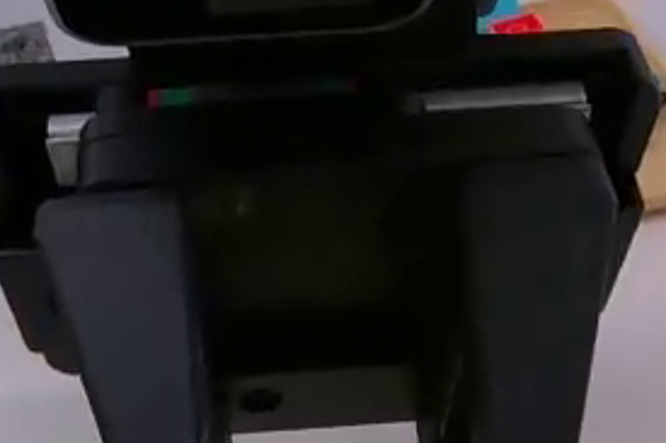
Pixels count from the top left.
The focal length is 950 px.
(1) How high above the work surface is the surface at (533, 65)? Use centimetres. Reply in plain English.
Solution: Its height is 21.3 cm.
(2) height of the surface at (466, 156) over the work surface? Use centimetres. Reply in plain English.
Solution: Its height is 21.1 cm.
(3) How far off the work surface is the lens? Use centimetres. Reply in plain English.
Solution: It's 27.4 cm up.
